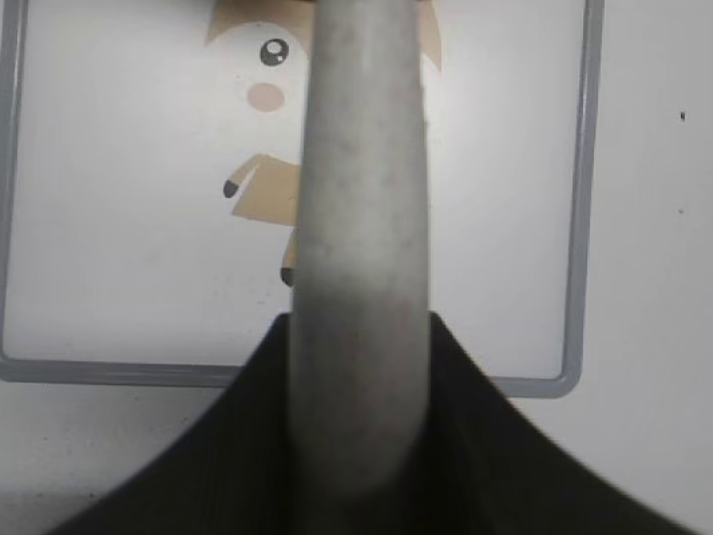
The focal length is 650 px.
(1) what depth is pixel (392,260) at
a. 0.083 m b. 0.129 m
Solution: a
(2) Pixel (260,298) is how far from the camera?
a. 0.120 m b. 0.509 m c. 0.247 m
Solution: c
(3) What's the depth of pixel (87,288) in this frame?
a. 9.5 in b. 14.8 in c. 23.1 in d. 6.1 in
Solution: a
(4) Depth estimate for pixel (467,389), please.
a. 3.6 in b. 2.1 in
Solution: a
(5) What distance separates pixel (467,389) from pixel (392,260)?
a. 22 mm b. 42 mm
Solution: a
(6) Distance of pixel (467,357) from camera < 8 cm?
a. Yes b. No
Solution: b
